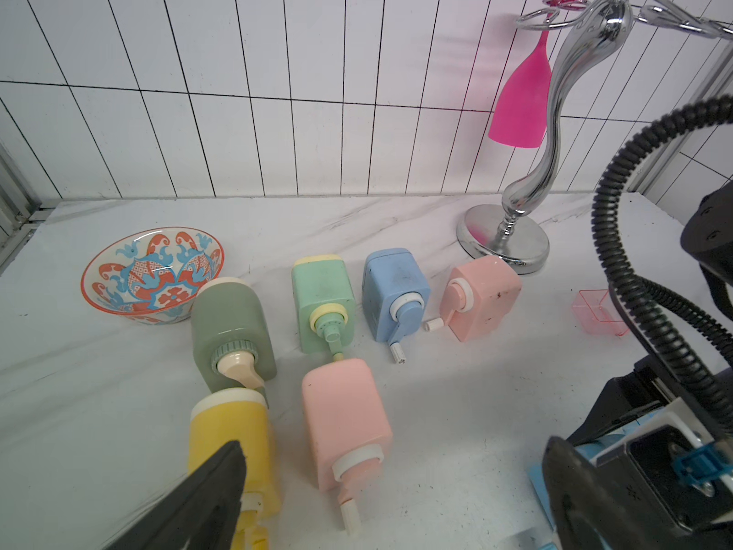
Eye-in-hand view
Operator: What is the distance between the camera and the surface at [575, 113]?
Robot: From the lens, the surface at [575, 113] is about 561 millimeters away.
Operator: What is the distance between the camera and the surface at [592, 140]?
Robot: From the lens, the surface at [592, 140] is about 607 millimeters away.
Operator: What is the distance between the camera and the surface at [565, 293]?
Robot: From the lens, the surface at [565, 293] is about 430 millimeters away.
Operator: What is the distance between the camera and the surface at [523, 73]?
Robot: From the lens, the surface at [523, 73] is about 409 millimeters away.
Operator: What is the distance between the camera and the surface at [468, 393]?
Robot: From the lens, the surface at [468, 393] is about 310 millimeters away.
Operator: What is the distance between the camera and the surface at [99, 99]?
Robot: From the lens, the surface at [99, 99] is about 410 millimeters away.
